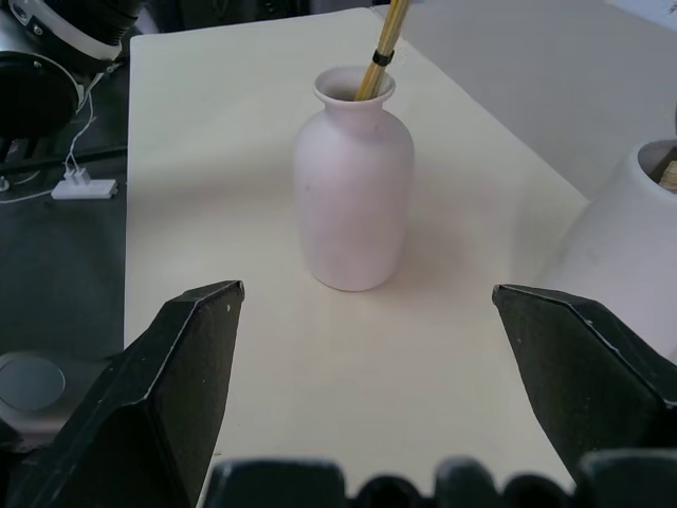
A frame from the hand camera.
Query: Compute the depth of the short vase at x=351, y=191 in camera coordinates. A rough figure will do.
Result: Around 24 cm
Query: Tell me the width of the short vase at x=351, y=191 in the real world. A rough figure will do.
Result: Around 7 cm
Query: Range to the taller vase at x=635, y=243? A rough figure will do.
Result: Around 19 cm
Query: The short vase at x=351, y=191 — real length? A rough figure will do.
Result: Around 15 cm
